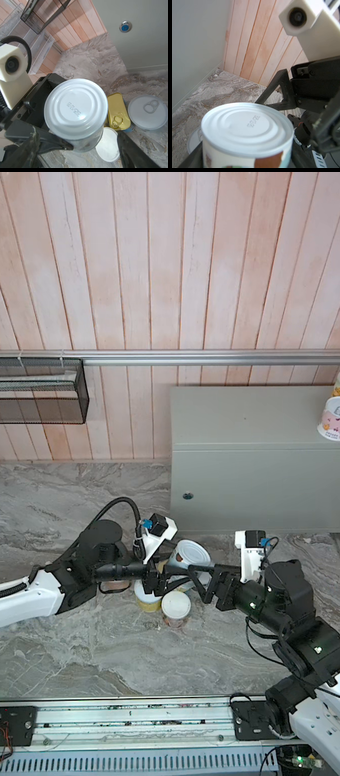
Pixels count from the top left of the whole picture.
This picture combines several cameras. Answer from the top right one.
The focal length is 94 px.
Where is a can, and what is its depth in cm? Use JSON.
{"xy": [247, 127], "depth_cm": 7.3}
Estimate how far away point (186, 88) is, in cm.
33.6
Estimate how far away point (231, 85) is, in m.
0.490
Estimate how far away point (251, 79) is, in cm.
65.2
